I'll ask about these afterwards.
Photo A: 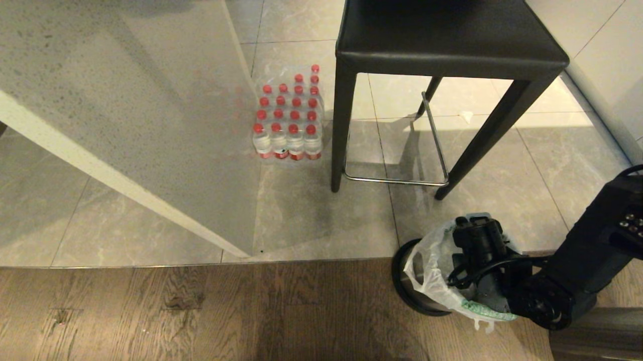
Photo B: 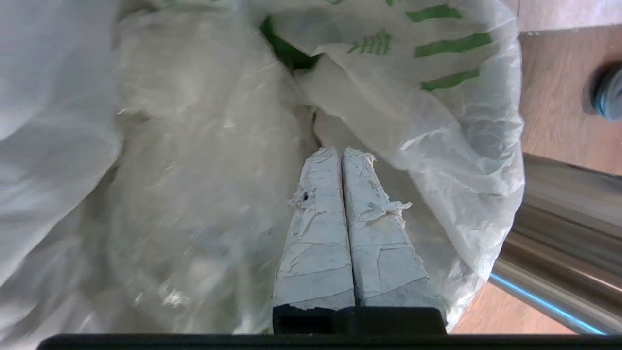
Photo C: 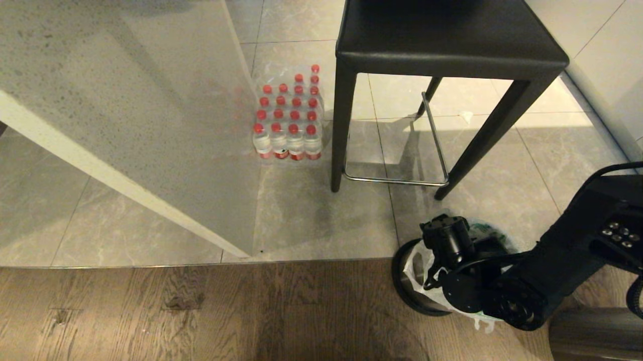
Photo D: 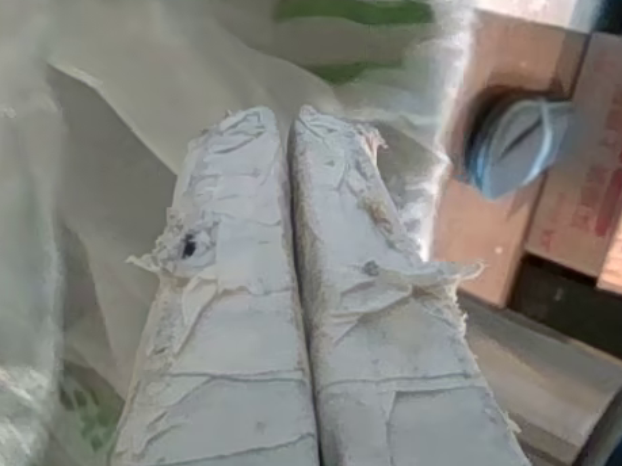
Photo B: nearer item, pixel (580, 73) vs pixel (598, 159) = pixel (580, 73)
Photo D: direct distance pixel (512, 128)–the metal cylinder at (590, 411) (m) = 0.52
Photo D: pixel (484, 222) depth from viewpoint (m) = 1.09
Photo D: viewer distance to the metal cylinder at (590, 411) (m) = 0.50
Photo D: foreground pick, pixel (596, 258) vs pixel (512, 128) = pixel (512, 128)
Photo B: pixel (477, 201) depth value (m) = 0.14
